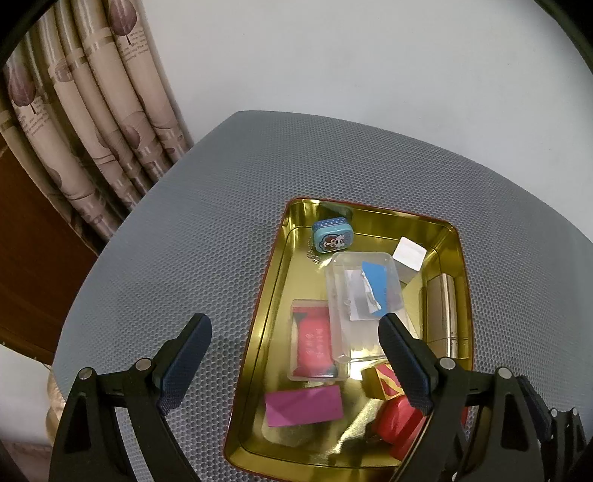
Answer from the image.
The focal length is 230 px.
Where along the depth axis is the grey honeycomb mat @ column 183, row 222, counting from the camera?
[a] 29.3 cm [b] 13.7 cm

a

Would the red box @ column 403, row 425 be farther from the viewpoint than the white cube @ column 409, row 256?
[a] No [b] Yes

a

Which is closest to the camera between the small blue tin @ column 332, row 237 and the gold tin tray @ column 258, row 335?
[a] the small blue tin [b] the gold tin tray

b

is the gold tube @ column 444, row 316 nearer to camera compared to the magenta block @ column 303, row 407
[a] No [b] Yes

a

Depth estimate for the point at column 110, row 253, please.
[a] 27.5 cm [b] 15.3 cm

a

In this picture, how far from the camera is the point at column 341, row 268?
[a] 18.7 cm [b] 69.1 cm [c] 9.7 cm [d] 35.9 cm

a

